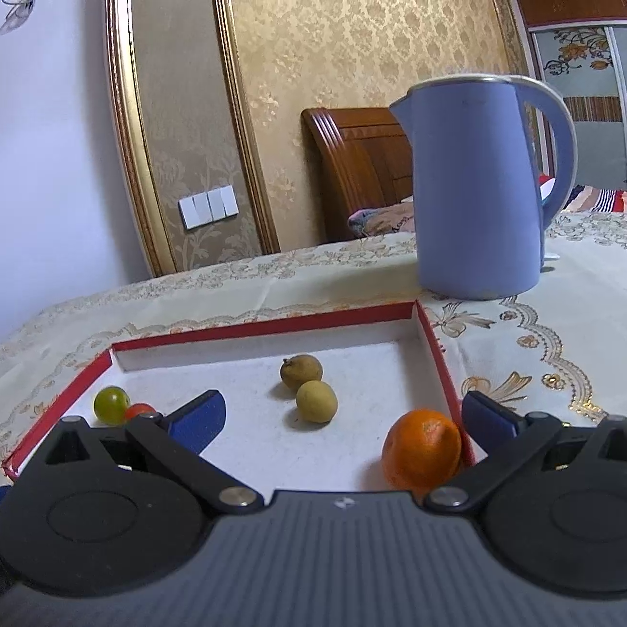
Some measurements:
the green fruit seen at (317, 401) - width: 2.7cm
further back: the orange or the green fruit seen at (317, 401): the green fruit
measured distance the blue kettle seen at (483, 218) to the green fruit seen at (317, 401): 24.1cm
